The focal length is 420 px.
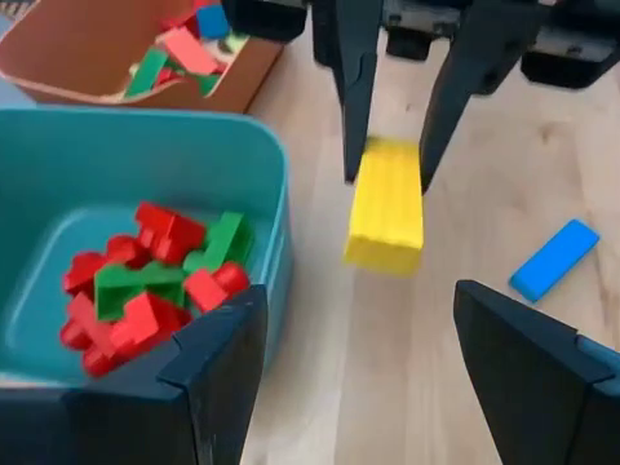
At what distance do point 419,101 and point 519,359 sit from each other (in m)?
0.39

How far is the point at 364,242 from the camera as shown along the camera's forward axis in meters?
0.13

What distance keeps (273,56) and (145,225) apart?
23.8cm

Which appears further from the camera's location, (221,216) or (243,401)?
(221,216)

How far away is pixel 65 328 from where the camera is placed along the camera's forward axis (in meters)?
0.33

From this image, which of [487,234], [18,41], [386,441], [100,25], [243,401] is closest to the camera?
[243,401]

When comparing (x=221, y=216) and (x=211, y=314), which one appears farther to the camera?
(x=221, y=216)

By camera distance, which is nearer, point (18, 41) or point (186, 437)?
point (186, 437)

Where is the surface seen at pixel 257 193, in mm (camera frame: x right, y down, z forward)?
(-41, -31, 334)

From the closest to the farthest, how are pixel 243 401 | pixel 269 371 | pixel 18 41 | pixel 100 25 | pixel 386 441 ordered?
pixel 243 401, pixel 386 441, pixel 269 371, pixel 18 41, pixel 100 25

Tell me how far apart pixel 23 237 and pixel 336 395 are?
1.009 ft

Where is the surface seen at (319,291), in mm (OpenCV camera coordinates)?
(8, 48, 342)

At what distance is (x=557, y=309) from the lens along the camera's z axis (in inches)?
12.10

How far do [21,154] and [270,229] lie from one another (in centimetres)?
21.3

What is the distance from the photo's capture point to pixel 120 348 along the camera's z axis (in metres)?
0.28

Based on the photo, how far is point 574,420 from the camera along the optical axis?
61 mm

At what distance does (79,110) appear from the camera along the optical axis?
307 millimetres

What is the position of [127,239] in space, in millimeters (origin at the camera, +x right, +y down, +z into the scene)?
(-155, 6, 358)

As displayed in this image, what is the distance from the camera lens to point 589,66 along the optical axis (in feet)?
0.62

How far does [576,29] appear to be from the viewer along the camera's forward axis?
0.17 metres

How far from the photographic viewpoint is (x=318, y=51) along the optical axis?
0.665 feet

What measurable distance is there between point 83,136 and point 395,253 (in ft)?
0.97

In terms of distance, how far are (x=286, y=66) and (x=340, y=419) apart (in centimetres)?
37.0
